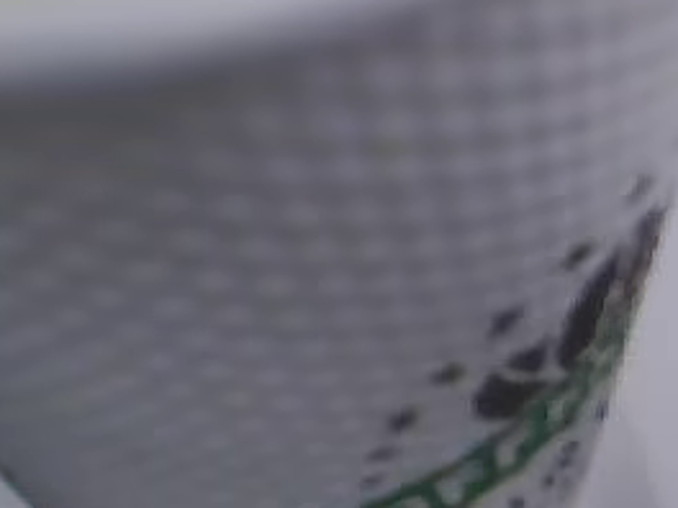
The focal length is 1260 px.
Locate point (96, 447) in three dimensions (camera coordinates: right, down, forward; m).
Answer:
(-0.016, 0.012, 0.083)

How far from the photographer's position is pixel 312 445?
3.27 inches

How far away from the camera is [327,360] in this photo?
7.6 centimetres

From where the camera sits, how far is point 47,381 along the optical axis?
7.5 cm

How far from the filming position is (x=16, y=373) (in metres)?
0.076

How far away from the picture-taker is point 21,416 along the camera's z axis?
81 millimetres

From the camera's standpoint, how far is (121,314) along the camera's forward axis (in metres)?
0.068

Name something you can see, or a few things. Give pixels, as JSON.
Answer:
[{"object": "upright cup", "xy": [268, 234]}]

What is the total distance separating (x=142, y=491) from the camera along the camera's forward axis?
3.49 inches

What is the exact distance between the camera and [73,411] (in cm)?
7.9

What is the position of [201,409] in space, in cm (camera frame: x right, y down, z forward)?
(-0.8, 0.9, 7.7)
